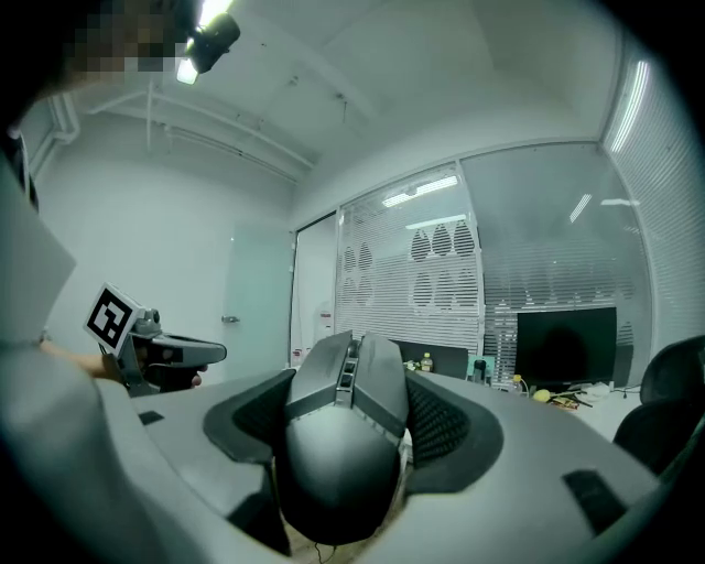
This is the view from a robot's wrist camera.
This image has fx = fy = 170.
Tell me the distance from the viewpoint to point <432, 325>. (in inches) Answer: About 41.6 inches from the camera.
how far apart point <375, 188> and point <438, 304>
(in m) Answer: My estimate is 1.203 meters.
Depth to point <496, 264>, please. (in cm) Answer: Its depth is about 82.6 centimeters.
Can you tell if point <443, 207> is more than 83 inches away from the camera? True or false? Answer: False
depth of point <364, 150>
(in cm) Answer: About 164.8 centimeters from the camera.
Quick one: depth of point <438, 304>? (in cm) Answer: I'd say 105.4 centimeters.
